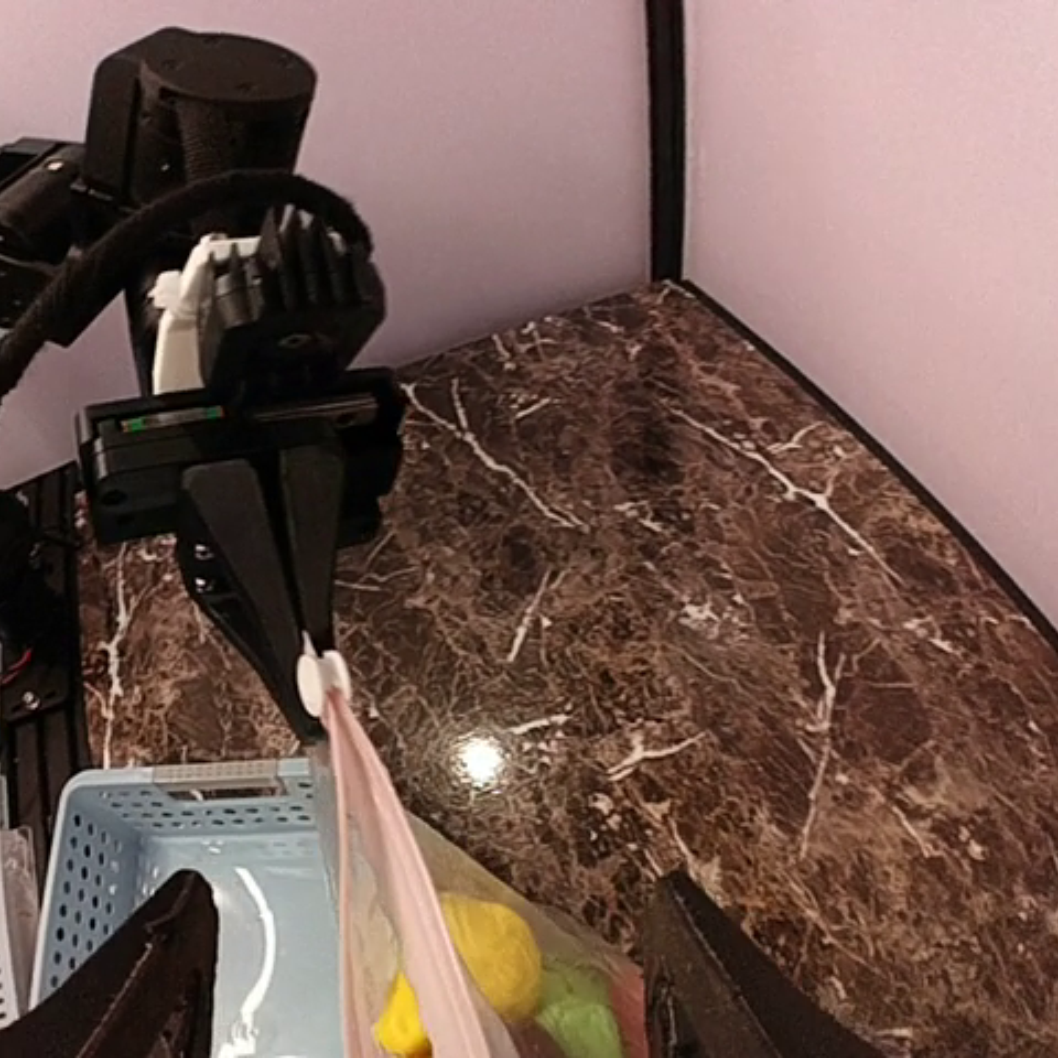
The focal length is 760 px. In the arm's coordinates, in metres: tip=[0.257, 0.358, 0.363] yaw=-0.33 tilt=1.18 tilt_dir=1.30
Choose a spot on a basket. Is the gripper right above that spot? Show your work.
Basket: at (236, 825)
Going straight down, the gripper lands at: (520, 1040)
Error right in the picture ≈ -0.174 m
Error up in the picture ≈ 0.134 m
Picture right, in the arm's axes = (cos(yaw), sin(yaw)) = (cos(-0.33), sin(-0.33)) = (0.946, -0.324)
Picture up, in the arm's axes = (-sin(yaw), cos(yaw)) = (0.324, 0.946)
Move = error right × picture right + error up × picture up = -0.174 × (0.946, -0.324) + 0.134 × (0.324, 0.946) = (-0.121, 0.183) m
Target = tip + move = (0.257, 0.358) + (-0.121, 0.183) = (0.136, 0.541) m
Distance to move = √((-0.121)² + 0.183²) = 0.219 m
Lined up (within 0.02 m)? 0.219 ≥ 0.02, so no
